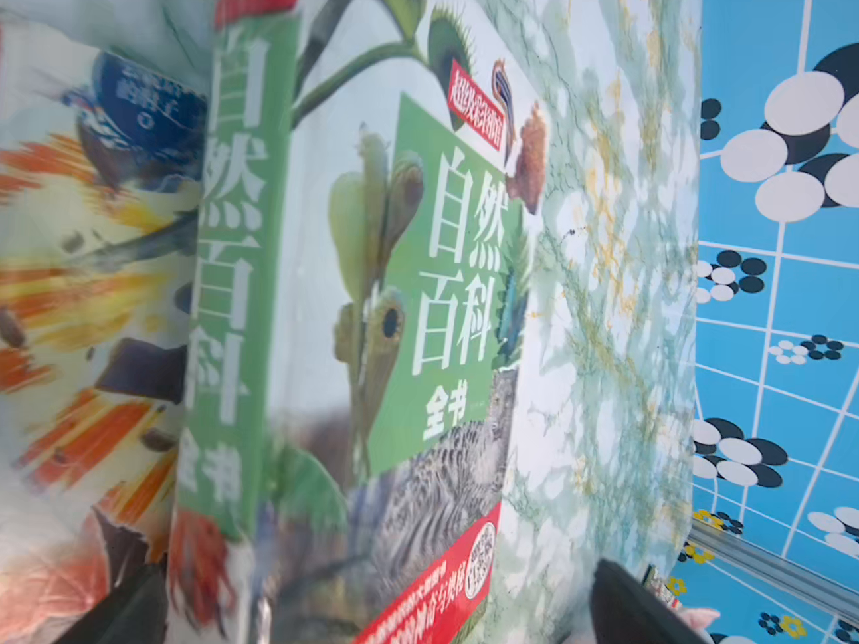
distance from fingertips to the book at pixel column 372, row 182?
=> 9 cm.
